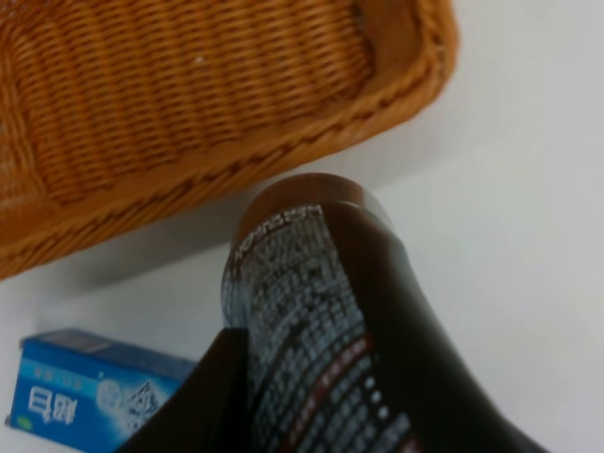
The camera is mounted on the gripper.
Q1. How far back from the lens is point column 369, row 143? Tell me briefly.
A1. From the lens, point column 369, row 143 is about 323 millimeters away.

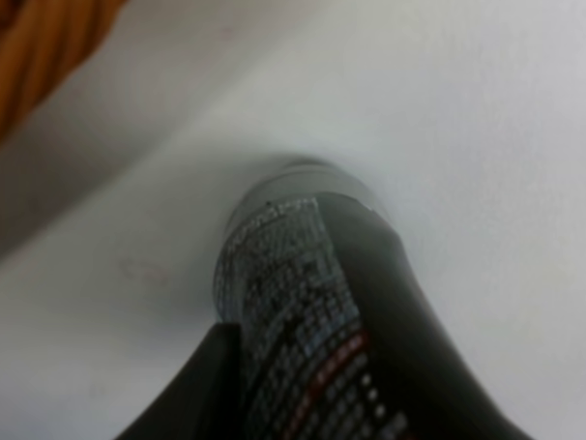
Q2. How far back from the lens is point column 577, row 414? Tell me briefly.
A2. From the lens, point column 577, row 414 is about 187 millimeters away.

